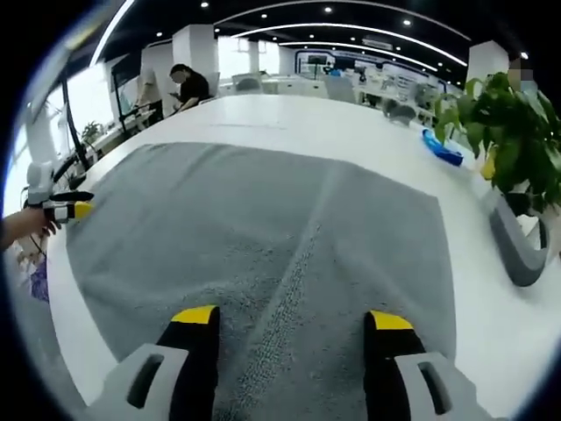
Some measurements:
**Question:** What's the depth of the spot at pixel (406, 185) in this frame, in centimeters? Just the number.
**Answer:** 23

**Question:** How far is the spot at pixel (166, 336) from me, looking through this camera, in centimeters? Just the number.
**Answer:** 6

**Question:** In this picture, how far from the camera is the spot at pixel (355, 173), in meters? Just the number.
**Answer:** 0.25

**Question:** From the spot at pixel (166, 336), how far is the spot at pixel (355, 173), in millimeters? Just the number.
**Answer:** 273

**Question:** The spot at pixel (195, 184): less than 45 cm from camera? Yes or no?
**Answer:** yes

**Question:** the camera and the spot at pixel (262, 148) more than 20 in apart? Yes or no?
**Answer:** no

